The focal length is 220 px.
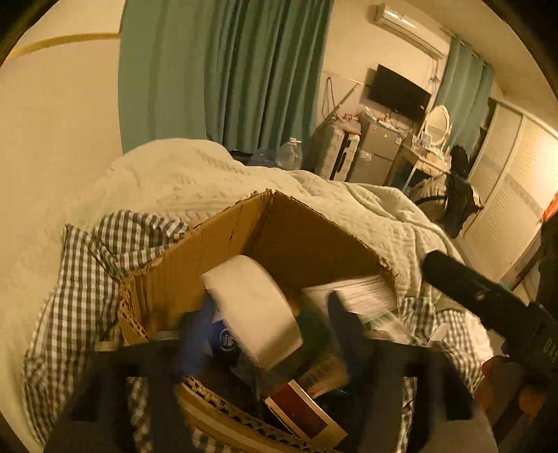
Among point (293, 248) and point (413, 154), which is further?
point (413, 154)

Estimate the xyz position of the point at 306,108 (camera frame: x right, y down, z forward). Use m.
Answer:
(0.328, -1.247, 1.785)

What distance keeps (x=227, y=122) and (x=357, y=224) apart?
6.058 ft

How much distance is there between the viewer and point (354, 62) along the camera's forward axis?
143.9 centimetres

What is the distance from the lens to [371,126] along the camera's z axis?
5.180 feet

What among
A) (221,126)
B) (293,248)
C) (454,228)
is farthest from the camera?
(221,126)

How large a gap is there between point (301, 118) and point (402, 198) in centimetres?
159.8

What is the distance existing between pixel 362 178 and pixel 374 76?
43.59 inches

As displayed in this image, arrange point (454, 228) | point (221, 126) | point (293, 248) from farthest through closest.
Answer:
point (221, 126), point (454, 228), point (293, 248)

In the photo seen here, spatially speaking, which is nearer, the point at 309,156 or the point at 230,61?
the point at 230,61

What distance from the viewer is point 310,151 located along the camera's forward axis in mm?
2037

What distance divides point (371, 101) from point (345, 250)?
217.2 centimetres

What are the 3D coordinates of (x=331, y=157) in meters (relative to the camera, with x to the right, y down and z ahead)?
(0.535, -0.730, 1.799)

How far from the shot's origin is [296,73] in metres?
1.568

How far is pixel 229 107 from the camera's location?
172.9cm

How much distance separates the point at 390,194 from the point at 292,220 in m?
0.557

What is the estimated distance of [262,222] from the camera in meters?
0.328

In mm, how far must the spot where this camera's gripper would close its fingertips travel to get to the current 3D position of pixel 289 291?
226

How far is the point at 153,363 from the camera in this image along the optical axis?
0.063 meters

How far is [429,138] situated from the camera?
172.7 cm

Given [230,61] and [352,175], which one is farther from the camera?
[352,175]

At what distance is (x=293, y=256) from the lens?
332 mm

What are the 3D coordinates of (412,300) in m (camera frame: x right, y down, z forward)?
(0.321, 0.143, 0.402)

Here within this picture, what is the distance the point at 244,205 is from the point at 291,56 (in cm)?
199.9

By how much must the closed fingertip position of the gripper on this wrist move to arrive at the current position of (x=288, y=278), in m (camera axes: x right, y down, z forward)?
(0.027, 0.032, 0.218)

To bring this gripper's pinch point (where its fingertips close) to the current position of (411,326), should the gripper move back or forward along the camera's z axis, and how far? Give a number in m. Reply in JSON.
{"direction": "forward", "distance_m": 0.247}

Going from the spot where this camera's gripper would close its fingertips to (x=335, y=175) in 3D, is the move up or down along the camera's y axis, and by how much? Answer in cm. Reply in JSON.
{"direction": "up", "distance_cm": 62.5}
